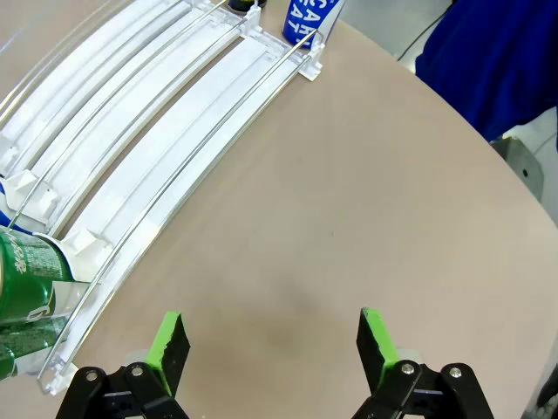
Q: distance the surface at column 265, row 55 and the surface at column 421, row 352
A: 0.324 m.
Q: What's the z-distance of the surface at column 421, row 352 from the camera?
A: 0.262 m.
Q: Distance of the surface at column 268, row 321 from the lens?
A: 0.245 m.
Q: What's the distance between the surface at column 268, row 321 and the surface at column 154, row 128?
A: 0.188 m.
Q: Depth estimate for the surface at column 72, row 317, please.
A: 0.185 m.
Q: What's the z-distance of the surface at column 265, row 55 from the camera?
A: 0.285 m.
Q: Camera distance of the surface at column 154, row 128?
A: 0.253 m.
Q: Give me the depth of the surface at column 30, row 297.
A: 0.121 m.
